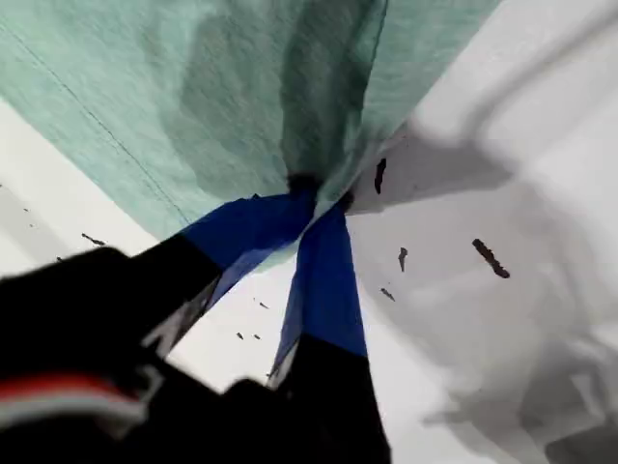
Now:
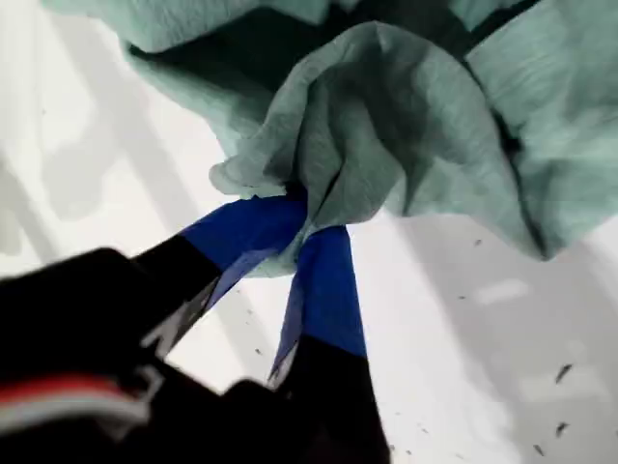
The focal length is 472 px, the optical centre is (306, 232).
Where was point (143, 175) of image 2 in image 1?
out of view
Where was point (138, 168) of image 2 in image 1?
out of view
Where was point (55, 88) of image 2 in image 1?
out of view
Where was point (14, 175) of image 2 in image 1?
out of view
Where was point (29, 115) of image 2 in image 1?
out of view
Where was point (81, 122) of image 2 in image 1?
out of view
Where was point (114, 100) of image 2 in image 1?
out of view
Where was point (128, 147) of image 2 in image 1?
out of view
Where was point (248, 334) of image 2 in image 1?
[52, 231]
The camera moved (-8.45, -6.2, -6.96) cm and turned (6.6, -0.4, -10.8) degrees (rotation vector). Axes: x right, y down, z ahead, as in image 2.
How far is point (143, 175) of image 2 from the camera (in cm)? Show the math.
Match in image 1: out of view, so can't triangulate
Depth: about 27.5 cm
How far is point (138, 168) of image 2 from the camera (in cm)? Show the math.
Match in image 1: out of view, so can't triangulate
Depth: about 27.4 cm
